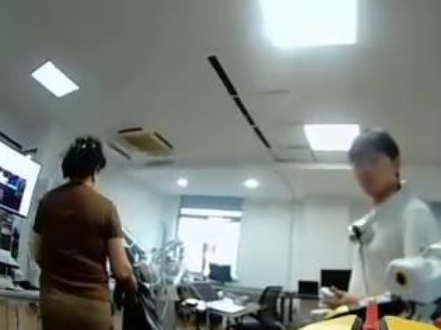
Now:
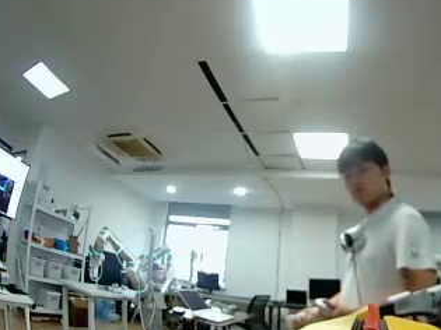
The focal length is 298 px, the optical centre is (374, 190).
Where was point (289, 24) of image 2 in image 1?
[297, 18]
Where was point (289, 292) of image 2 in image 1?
[300, 283]
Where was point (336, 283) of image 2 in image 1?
[347, 273]
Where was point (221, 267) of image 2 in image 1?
[233, 259]
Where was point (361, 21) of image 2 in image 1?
[370, 14]
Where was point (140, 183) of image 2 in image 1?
[152, 178]
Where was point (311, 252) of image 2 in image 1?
[323, 242]
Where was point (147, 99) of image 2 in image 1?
[157, 95]
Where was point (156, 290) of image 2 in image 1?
[168, 282]
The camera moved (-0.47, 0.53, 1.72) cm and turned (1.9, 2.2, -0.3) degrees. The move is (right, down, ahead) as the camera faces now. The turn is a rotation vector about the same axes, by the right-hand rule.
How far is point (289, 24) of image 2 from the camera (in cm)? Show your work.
In image 1: (297, 18)
Lens distortion: too large to triangulate
Depth ≈ 154.2 cm
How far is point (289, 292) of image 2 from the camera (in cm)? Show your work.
In image 1: (300, 283)
Lens distortion: too large to triangulate
Depth ≈ 431.5 cm
